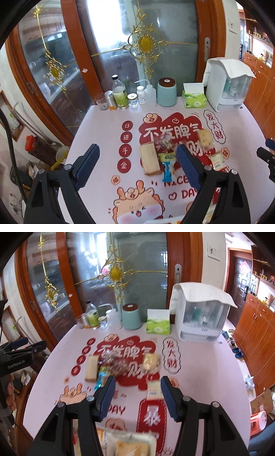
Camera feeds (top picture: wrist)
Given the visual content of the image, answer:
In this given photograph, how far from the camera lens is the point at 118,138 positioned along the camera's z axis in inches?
18.47

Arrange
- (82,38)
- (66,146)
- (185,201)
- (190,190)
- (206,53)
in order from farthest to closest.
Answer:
(66,146)
(206,53)
(82,38)
(190,190)
(185,201)

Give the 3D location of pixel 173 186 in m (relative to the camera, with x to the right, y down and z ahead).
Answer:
(0.124, 0.237, 0.287)

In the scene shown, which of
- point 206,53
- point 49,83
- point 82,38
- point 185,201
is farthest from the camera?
point 49,83

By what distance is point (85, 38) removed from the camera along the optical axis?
39.7 centimetres

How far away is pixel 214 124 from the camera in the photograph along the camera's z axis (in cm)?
42.2

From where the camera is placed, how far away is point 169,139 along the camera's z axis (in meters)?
0.400

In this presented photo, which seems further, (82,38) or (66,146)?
(66,146)

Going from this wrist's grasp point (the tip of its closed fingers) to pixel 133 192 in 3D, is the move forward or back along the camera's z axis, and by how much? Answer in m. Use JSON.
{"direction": "forward", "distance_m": 0.164}

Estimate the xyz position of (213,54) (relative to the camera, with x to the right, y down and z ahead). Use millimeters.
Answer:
(435, -350, 404)

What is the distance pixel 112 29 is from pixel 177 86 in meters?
0.500

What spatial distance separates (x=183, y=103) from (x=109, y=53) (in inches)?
19.14

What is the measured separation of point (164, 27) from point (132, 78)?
34.0cm

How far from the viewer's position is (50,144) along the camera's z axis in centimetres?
104.4

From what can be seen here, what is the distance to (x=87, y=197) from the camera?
0.284 m

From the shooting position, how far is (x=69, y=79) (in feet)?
1.945

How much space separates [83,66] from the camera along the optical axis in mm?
488

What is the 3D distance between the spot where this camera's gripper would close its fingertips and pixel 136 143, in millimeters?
315

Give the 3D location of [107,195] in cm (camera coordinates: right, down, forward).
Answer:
(-10.6, 28.2, 29.2)

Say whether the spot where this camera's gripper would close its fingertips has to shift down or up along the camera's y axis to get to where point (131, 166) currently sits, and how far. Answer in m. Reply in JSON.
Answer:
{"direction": "down", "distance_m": 0.151}

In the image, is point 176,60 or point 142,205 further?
point 176,60

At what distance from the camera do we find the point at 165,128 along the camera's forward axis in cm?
46.5

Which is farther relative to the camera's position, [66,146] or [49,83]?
[66,146]

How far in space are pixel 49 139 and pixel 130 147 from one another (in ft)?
4.477

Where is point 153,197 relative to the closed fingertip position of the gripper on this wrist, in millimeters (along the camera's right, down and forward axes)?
(56, 232, 142)

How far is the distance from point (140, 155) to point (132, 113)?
0.791 ft

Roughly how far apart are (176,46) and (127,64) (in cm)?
28.2
